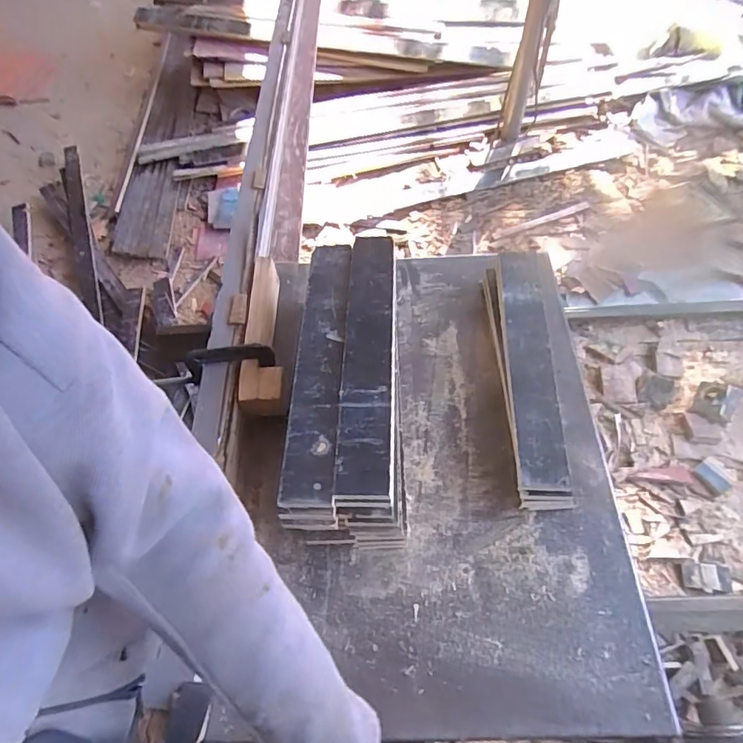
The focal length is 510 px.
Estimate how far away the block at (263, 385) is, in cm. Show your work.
Edges: (256, 360), (256, 415)
Physical size ≈ 8.0 cm
Size in the image = 415 - 360 = 55 px
Distance from the camera = focal length × physical size / size in the image = 510 × 8.0 / 55 = 74.2 cm
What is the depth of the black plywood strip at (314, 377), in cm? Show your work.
Edges: (324, 247), (305, 509)
Physical size ≈ 33.9 cm
Size in the image = √((324 - 305)² + (509 - 247)²) = 263 px
Distance from the camera = focal length × physical size / size in the image = 510 × 33.9 / 263 = 65.7 cm
